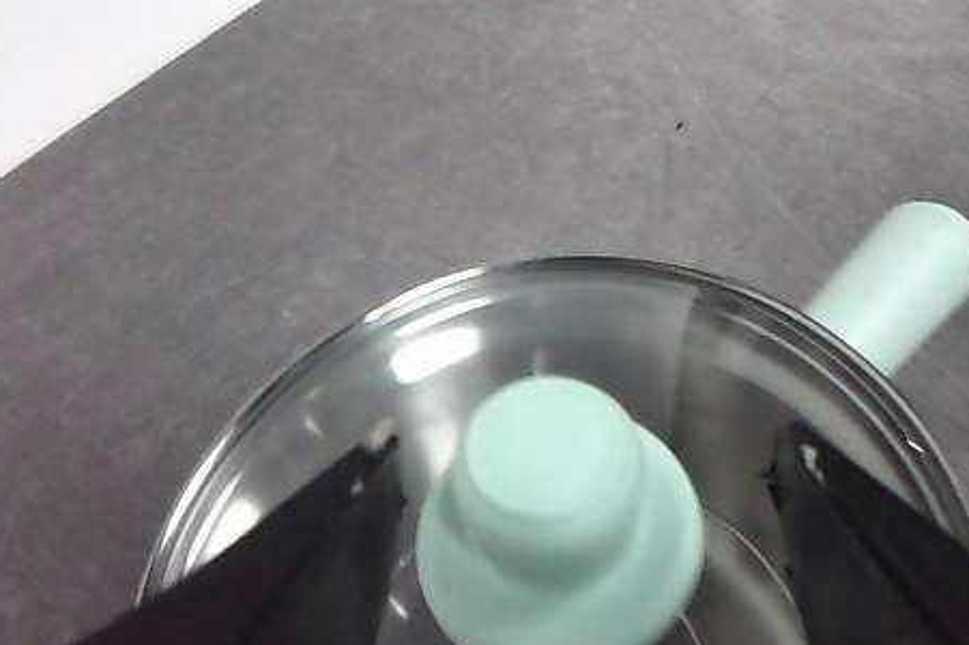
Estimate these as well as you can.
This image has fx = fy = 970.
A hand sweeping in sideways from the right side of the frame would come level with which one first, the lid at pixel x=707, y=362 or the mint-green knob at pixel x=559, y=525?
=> the lid
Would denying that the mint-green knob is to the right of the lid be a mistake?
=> no
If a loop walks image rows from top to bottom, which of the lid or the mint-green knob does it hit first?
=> the lid
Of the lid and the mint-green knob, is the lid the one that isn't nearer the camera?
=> yes
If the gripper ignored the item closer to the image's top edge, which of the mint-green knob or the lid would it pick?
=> the mint-green knob
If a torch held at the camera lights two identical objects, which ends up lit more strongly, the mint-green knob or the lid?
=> the mint-green knob
